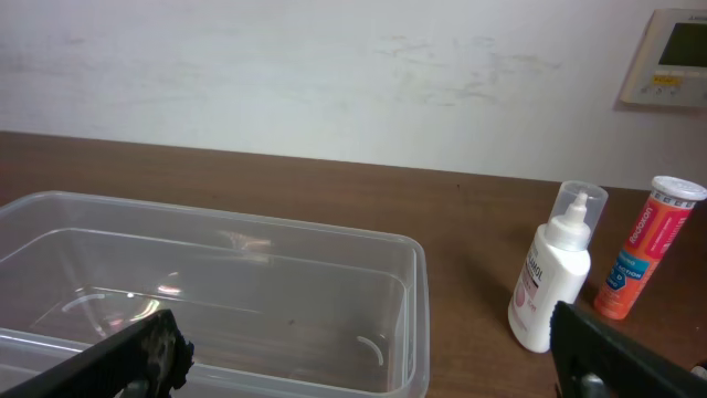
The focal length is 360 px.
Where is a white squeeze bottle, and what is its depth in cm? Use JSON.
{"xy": [556, 266], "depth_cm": 26.1}
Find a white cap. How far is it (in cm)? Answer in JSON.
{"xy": [678, 188], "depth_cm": 27.7}
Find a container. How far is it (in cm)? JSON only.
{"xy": [293, 296], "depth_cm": 30.5}
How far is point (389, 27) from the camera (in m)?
0.525
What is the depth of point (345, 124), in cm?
60.6
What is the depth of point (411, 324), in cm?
21.6
